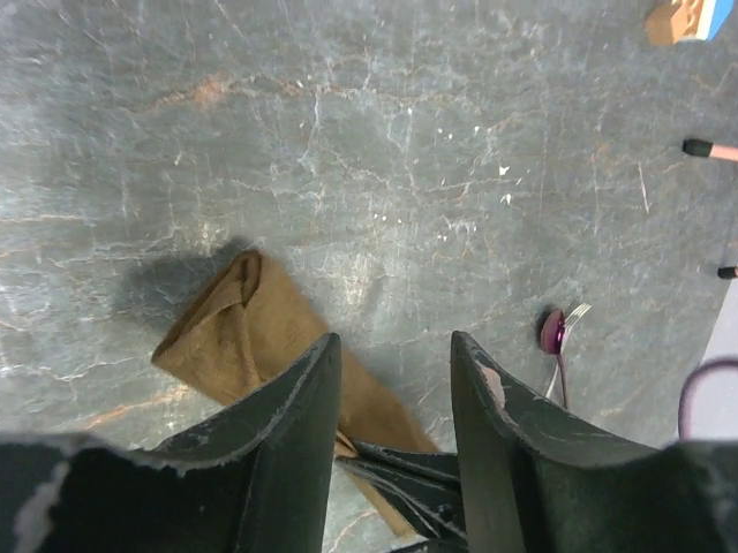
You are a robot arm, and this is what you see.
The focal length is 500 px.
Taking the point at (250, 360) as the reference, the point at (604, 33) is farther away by one hundred thirty-three millimetres.
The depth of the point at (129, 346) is two hundred seventy-one millimetres.
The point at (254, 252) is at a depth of two hundred ninety-two millimetres.
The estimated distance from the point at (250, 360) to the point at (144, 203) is ninety-nine millimetres.
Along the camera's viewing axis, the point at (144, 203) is two hundred fifty-five millimetres out.
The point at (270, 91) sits two hundred seventy-four millimetres from the camera.
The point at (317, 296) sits three hundred twenty-eight millimetres from the camera.
